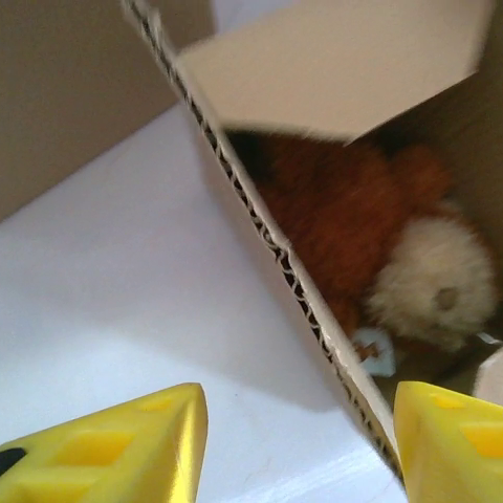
What do the fingertips have to move, sideways, up/down and forward/back, to reach the brown corrugated cardboard box at (58, 81)?
left by 6 inches, up by 2 inches and forward by 8 inches
